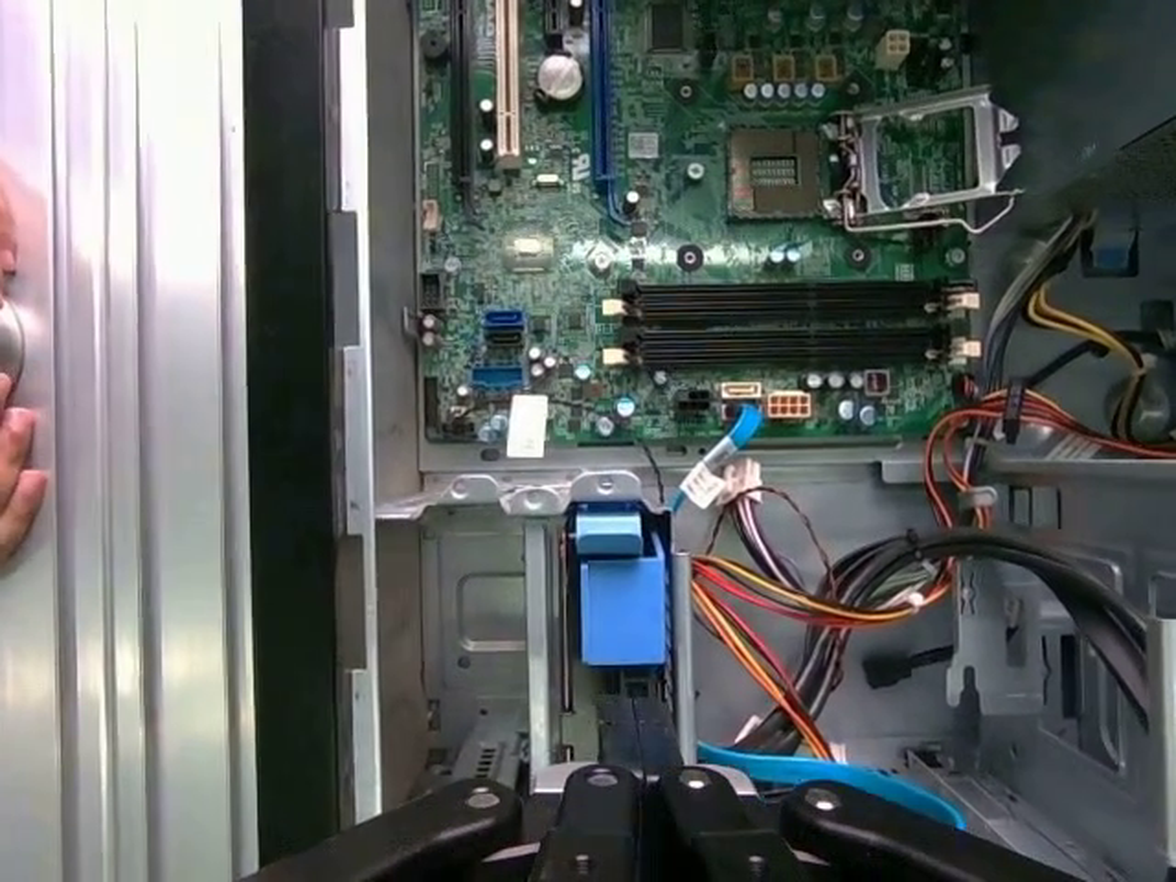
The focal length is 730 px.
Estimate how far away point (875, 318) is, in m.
0.320
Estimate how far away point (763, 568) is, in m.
0.304
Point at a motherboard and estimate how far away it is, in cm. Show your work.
Pixel: (664, 247)
Endpoints: (421, 223), (950, 223)
Size in pixels = 950 - 421 = 529 px
True size: about 22.8 cm
Distance from the camera = focal length * true size / size in pixels = 730 * 22.8 / 529 = 31.5 cm
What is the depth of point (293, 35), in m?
0.166
